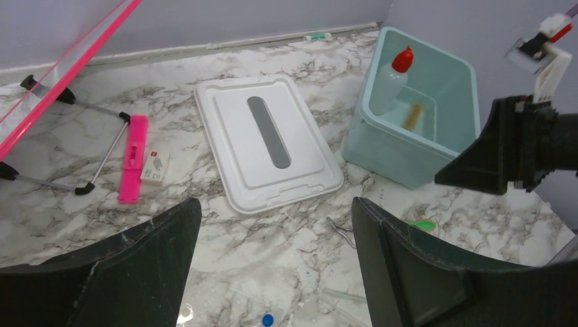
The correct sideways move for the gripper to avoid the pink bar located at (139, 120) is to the right.
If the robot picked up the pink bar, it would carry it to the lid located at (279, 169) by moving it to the right in the frame.
